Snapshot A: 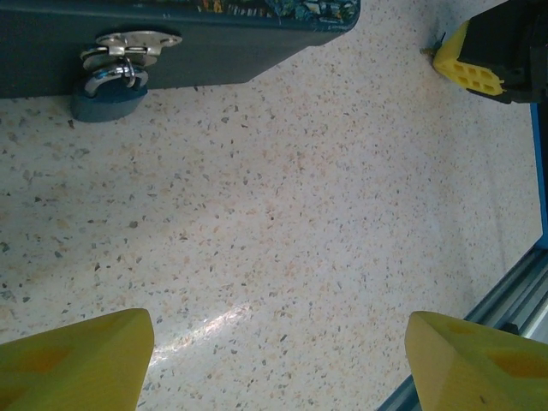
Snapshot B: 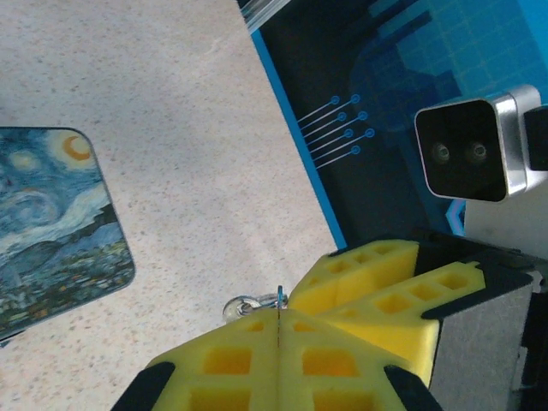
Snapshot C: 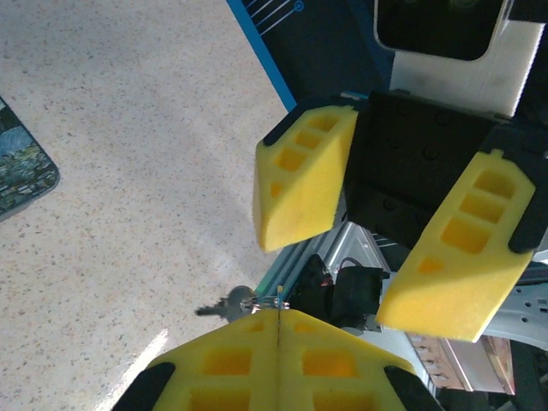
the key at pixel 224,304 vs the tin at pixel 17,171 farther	key
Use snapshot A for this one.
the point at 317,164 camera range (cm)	21.7
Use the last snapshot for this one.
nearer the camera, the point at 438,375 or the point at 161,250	point at 161,250
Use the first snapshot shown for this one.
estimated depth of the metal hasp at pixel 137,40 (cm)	8.9
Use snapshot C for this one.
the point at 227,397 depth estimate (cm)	5.8
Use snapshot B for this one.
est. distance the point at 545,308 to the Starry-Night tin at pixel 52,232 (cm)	26.2
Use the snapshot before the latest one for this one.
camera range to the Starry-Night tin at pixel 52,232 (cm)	21.8
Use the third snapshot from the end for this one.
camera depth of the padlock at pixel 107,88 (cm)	11.8
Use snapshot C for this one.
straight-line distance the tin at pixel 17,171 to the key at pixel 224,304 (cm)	27.7
